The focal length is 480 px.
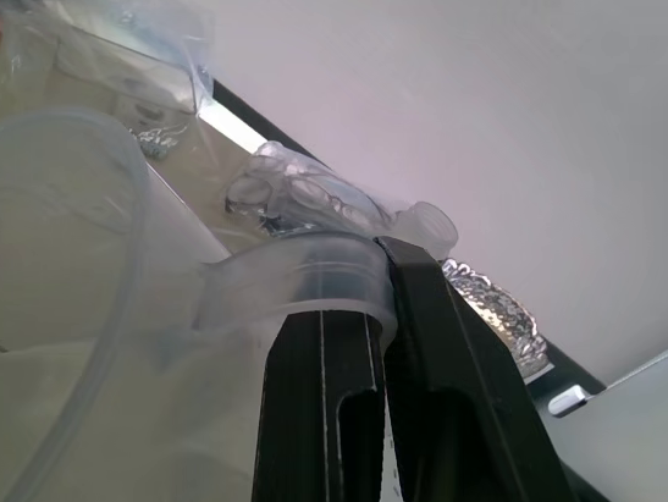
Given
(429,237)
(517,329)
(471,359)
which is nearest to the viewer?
(471,359)

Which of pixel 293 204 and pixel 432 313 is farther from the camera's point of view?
pixel 293 204

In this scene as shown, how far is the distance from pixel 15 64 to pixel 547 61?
60.9cm

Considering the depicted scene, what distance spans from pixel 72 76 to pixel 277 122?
1.089ft

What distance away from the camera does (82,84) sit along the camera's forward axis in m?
0.49

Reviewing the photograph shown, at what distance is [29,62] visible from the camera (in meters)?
0.47

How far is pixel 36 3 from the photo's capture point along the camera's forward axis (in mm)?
486

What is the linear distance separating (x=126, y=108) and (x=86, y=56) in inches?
2.62

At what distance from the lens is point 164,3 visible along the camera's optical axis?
0.57 m

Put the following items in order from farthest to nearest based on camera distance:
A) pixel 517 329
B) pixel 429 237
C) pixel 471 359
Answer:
pixel 517 329, pixel 429 237, pixel 471 359

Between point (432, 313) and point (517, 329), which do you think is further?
point (517, 329)

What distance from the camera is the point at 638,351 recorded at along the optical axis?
0.79m

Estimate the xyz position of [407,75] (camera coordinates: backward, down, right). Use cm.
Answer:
(-67.0, -24.5, 10.2)

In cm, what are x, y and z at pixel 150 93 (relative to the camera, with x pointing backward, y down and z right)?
(-51.5, -17.3, -20.1)

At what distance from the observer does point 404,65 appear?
0.66 m

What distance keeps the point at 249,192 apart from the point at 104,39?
0.23 meters

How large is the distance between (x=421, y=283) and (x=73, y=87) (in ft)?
1.72

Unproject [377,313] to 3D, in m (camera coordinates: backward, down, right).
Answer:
(-0.071, 0.009, 0.006)

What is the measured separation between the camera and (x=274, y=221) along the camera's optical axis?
0.53 meters

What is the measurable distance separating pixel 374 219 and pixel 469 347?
0.52 m

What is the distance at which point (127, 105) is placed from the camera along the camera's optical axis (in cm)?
50.4

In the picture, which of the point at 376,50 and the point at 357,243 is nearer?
the point at 357,243

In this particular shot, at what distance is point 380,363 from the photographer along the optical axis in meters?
0.07
